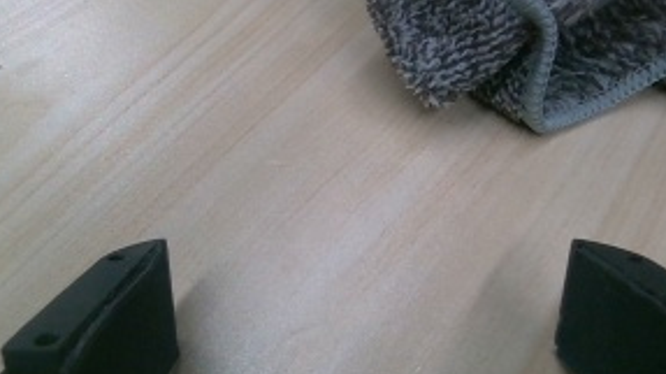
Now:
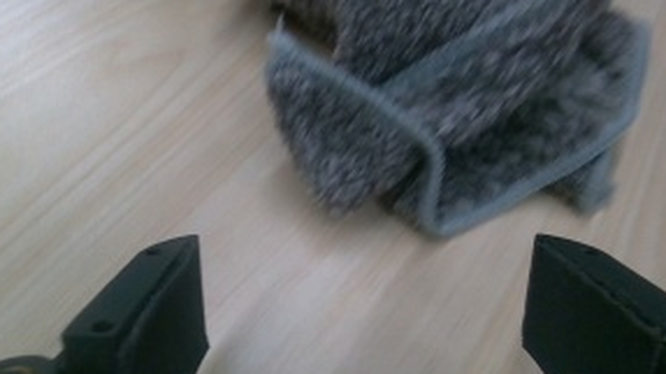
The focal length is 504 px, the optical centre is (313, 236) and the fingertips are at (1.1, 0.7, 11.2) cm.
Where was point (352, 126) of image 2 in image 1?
[454, 1]
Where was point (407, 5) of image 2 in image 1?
out of view
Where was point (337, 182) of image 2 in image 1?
[436, 65]
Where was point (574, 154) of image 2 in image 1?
out of view
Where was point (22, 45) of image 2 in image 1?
out of view
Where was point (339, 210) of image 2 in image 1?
[438, 97]
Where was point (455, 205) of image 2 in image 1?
[560, 100]
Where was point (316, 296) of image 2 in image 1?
[412, 190]
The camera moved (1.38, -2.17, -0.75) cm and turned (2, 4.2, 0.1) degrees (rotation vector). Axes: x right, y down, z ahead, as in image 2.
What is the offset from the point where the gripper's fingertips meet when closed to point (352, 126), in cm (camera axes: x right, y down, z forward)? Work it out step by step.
In image 1: (454, 1)
Lens distortion: small
Without the rotation = (454, 1) rotated by (-2, -4.2, -0.1) degrees = (413, 26)
Shift in y = 26 - 126 = -100 px
Pixels from centre = 26 - 236 = -210 px
Depth = (focal length * move down - pixels from centre * move ahead) / shift = (504 * (-2.17) - (-210) * (-0.75)) / (-100) = (-1093.68 - 157.5) / (-100) = -1251.18 / (-100) = 12.5 cm
Right of the camera = (x - centre x) * depth / focal length = (352 - 313) * 12.5 / 504 = 1.0 cm
Down from the camera = (y - centre y) * depth / focal length = (126 - 236) * 12.5 / 504 = -2.7 cm
From the fingertips = (right, down, depth) - fingertips = (1.0, -2.7, 12.5) - (1.1, 0.7, 11.2) = (-0.1, -3.4, 1.3) cm
Between the fingers? no
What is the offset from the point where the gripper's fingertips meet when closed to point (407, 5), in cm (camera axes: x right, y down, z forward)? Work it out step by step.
In image 1: out of view, so can't triangulate
Depth: about 12.5 cm
Right of the camera = (x - centre x) * depth / focal length = (407 - 313) * 12.5 / 504 = 2.3 cm
Down from the camera = (y - centre y) * depth / focal length = (5 - 236) * 12.5 / 504 = -5.7 cm
From the fingertips = (right, down, depth) - fingertips = (2.3, -5.7, 12.5) - (1.1, 0.7, 11.2) = (1.2, -6.4, 1.3) cm
Between the fingers? no
